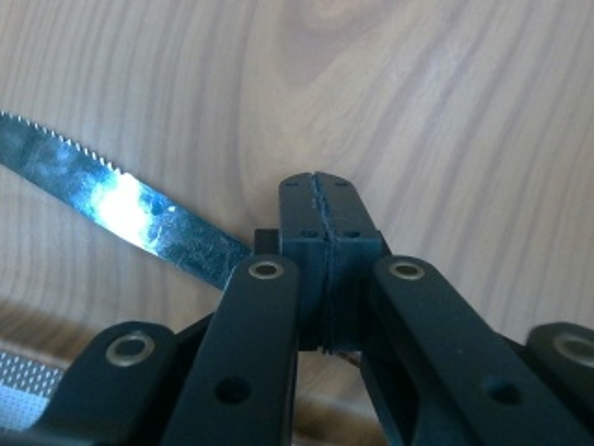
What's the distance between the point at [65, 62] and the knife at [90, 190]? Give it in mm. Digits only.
35
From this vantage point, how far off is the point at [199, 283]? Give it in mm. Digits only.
108
